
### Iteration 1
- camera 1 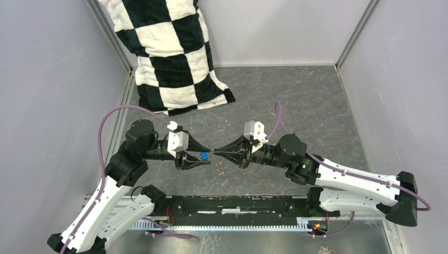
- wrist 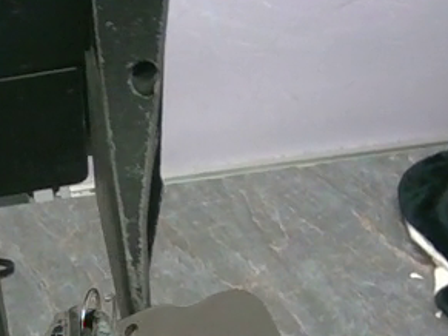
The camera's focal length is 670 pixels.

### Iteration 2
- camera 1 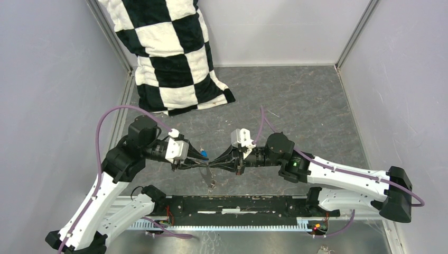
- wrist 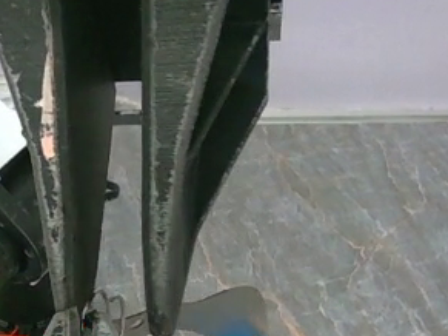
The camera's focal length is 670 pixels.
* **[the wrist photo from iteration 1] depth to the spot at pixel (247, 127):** 82 cm
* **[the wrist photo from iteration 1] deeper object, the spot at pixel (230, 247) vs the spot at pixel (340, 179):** The spot at pixel (340, 179)
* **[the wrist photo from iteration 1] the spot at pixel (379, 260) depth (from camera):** 66 cm
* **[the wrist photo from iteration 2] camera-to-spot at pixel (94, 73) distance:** 15 cm
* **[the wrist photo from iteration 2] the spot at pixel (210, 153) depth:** 17 cm
